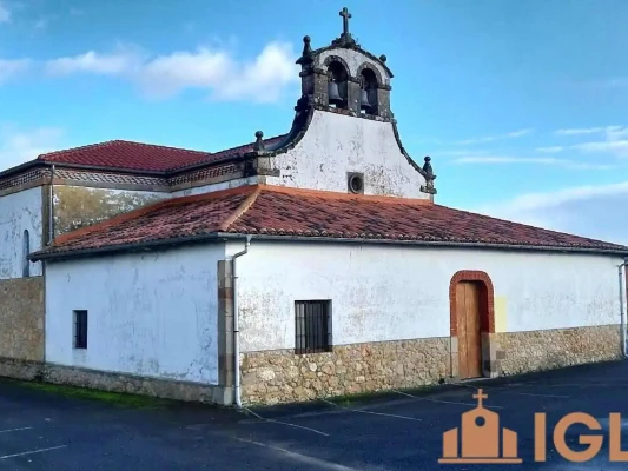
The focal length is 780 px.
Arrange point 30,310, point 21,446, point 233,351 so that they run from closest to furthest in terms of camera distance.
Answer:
1. point 21,446
2. point 233,351
3. point 30,310

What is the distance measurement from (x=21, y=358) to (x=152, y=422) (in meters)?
9.40

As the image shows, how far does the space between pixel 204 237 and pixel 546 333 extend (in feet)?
34.3

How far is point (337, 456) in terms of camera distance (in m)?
9.62

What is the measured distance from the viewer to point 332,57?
1881cm

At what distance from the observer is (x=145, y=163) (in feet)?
70.8

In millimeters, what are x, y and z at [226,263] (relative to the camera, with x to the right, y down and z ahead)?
(-1524, 484, 13613)

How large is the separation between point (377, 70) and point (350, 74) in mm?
1032

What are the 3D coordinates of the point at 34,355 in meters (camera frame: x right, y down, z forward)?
(-7.02, 3.01, 19.59)

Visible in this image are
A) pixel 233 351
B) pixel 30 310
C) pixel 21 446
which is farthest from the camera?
pixel 30 310

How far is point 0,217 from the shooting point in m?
21.8

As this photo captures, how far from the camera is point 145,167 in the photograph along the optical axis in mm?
20807

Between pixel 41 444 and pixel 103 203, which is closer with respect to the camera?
pixel 41 444

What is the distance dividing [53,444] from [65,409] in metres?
3.65

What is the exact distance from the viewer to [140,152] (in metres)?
23.1

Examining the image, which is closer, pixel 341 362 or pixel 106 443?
pixel 106 443

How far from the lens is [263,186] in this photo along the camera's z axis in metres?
17.4

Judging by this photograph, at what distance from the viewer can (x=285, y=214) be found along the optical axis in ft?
50.4

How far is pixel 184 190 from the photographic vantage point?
66.5ft

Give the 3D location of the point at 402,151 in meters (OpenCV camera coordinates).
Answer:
(2.33, -2.22, 20.53)

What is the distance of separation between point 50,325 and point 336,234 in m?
8.32

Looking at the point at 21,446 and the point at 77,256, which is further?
the point at 77,256

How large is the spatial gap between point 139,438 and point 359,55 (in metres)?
11.8
